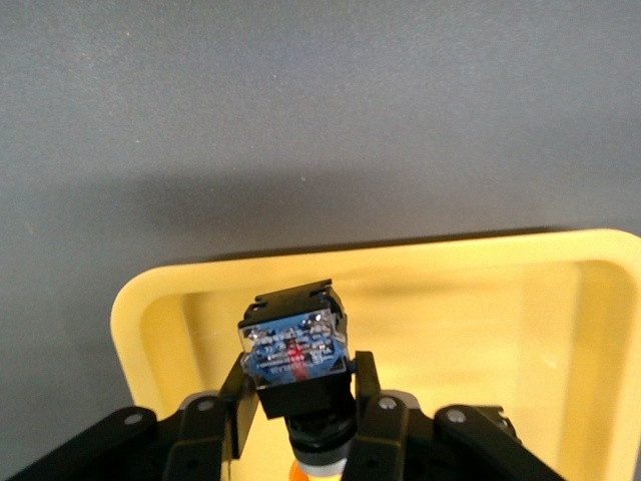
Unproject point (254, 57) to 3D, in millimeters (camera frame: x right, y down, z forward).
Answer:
(-31, -83, 174)

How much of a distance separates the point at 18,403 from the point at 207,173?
0.202 meters

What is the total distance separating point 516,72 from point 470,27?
0.029m

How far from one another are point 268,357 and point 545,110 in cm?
16.3

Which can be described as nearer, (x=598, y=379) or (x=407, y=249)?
(x=407, y=249)

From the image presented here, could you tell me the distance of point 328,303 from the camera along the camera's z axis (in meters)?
0.135

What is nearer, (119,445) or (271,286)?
(119,445)

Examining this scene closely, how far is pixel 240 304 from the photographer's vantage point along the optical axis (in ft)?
0.692

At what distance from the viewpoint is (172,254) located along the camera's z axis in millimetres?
206

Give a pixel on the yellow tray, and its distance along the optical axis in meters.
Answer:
(180,310), 0.208 meters

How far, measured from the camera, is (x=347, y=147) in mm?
185

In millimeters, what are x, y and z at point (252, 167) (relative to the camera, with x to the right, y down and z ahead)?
(-34, -36, 190)

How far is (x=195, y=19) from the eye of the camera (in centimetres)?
17.0

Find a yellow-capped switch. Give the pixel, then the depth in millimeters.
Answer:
(293, 350), 131 millimeters

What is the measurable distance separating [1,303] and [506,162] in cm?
28.5

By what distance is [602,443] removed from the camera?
0.700 ft

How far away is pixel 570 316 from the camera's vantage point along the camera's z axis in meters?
0.209

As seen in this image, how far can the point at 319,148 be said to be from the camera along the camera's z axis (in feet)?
0.610
